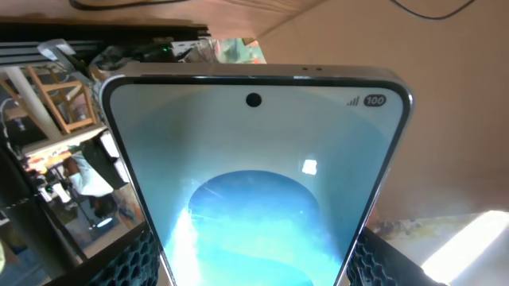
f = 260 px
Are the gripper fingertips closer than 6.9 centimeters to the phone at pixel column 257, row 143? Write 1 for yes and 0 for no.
1
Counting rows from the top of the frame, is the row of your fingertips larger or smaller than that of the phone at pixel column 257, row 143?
larger
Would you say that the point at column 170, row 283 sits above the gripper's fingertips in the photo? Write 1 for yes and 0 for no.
0
